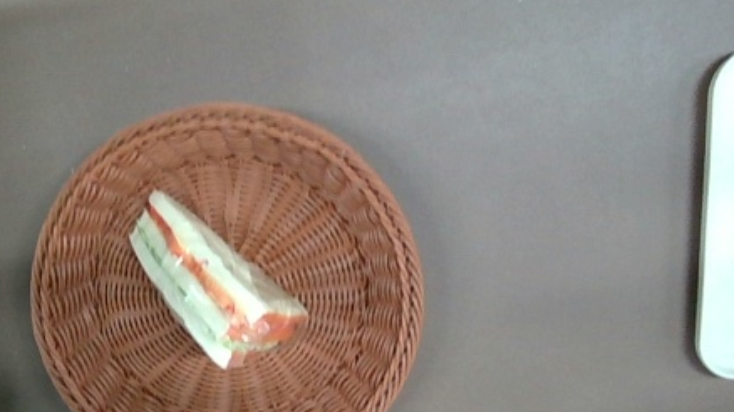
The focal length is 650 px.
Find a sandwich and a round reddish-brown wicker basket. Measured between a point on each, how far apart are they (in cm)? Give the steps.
Sandwich: pixel (213, 283), depth ≈ 44.5 cm
Round reddish-brown wicker basket: pixel (103, 375), depth ≈ 51.1 cm
Gap in the image plane ≈ 11.8 cm
Depth gap = 51.1 - 44.5 = 6.6 cm
Straight-line distance = sqrt(gap in the image plane^2 + depth gap^2) = sqrt(11.8^2 + 6.6^2) = 13.5 cm
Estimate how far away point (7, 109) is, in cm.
50.5
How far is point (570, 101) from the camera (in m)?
0.503
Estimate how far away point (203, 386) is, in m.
0.525
